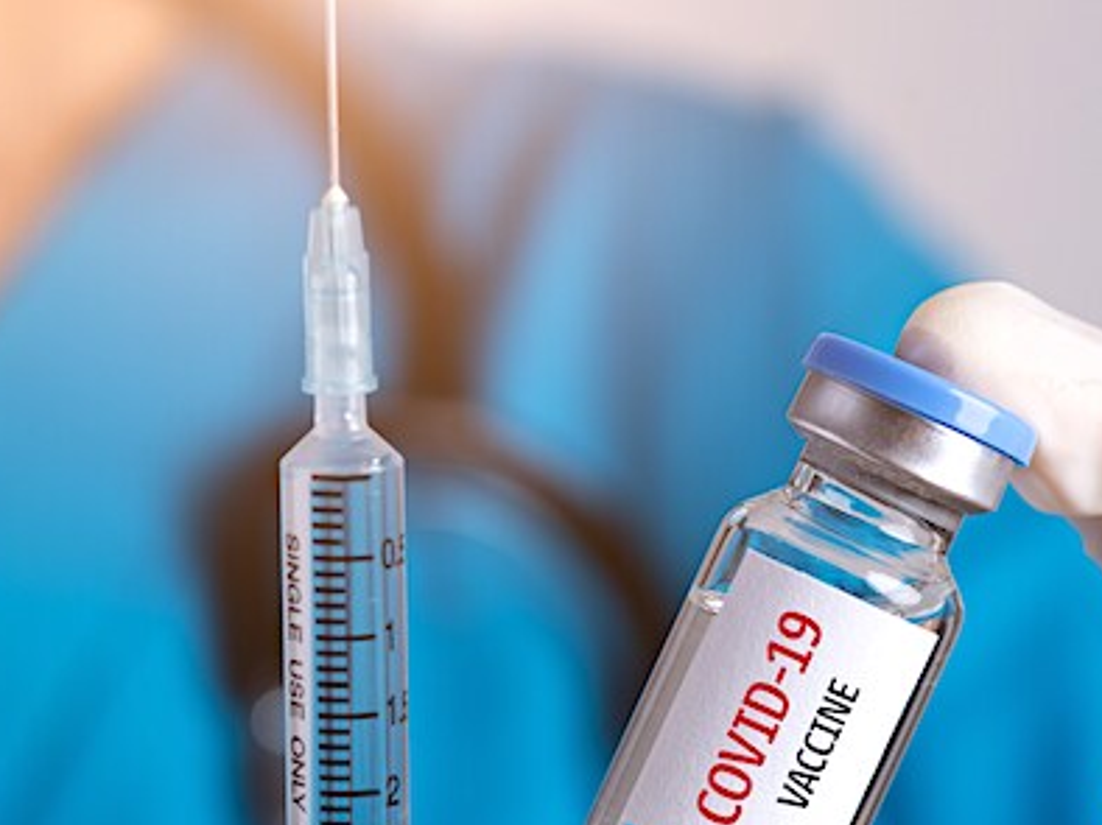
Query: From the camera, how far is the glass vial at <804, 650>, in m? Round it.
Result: That's 0.26 metres.
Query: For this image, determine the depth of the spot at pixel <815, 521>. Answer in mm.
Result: Close to 270 millimetres.
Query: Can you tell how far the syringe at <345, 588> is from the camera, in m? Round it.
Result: That's 0.28 metres.
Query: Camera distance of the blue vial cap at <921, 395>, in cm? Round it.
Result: The blue vial cap at <921, 395> sits about 26 centimetres away.
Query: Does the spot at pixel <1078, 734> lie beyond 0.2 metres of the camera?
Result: yep
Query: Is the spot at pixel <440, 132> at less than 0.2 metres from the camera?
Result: nope
